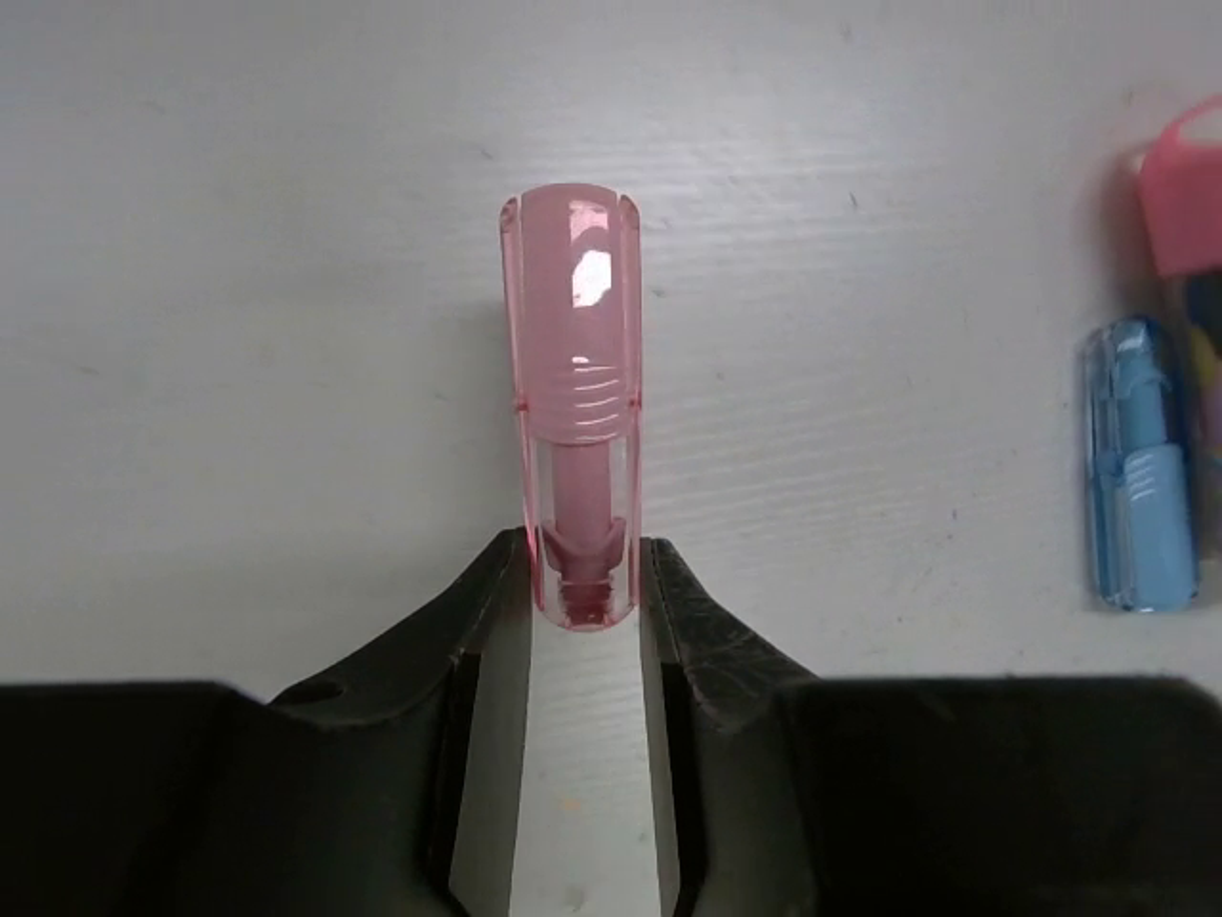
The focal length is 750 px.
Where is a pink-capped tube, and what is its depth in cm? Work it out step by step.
Location: (569, 237)
Edge pixels: (568, 184), (583, 629)
Apparent span = √((583 - 568)² + (629 - 184)²) = 445 px
Real span ≈ 8.5 cm
Distance = focal length × real span / apparent span = 750 × 8.5 / 445 = 14.3 cm
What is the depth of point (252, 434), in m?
0.189
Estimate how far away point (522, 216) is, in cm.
13.9
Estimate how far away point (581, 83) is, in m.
0.191
